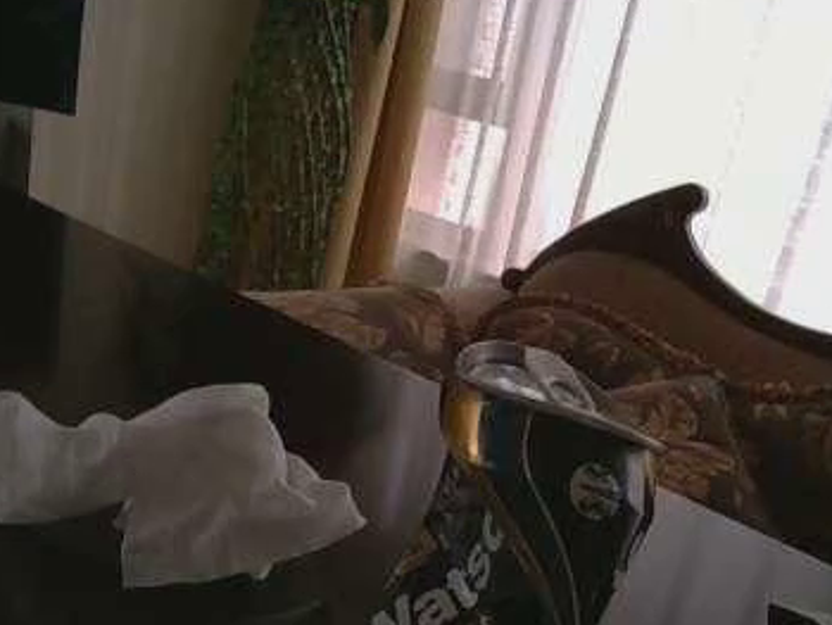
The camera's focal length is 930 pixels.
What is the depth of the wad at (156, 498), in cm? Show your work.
True size ≈ 5.3 cm
Edge pixels: (153, 408), (160, 586)
Apparent size = √((160 − 153)² + (586 − 408)²) = 178 px
Depth = focal length × true size ÷ apparent size = 930 × 5.3 ÷ 178 = 27.7 cm
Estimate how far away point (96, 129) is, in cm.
247.3
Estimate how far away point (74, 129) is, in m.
2.431
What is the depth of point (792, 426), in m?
1.364
